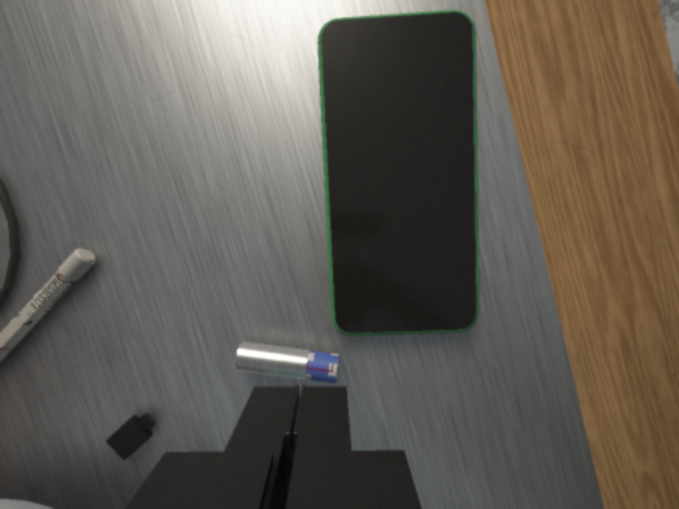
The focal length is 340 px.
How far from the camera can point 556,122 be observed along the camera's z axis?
0.166 m

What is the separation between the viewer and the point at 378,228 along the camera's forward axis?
164mm

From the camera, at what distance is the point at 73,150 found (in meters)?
0.174

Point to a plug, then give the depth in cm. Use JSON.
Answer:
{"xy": [131, 435], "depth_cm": 18.0}

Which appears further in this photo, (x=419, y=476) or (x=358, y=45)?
(x=419, y=476)

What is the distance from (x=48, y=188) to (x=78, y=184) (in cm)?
1.6

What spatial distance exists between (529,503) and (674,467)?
0.253ft

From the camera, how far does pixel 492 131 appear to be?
166 mm

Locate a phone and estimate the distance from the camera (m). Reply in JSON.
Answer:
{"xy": [401, 171], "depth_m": 0.161}

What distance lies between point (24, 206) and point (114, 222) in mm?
48

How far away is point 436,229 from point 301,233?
0.219ft

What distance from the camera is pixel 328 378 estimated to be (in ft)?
0.541

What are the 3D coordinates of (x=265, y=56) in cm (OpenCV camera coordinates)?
(-3.6, -9.7, 16.7)

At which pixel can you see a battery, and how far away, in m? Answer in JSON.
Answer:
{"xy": [287, 362], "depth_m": 0.165}

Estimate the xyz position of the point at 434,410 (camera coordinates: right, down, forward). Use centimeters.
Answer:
(5.0, 8.2, 17.9)

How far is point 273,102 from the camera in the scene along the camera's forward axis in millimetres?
168

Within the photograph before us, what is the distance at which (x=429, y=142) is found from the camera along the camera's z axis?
15.9 cm

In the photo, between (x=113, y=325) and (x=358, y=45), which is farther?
(x=113, y=325)

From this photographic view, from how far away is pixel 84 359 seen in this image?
183mm
